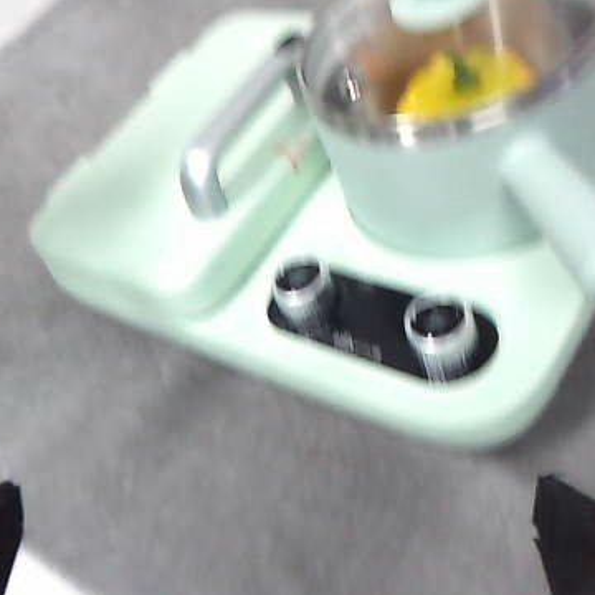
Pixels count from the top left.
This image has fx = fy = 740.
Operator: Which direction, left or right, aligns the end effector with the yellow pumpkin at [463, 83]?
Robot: right
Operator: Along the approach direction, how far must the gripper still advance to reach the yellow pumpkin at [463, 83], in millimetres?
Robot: approximately 303 mm
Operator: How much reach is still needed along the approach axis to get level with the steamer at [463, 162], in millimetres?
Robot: approximately 245 mm
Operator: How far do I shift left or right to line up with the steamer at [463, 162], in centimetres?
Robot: 8.6 cm to the right
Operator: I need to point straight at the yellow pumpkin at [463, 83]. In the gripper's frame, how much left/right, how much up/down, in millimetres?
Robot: 96 mm to the right, 49 mm up
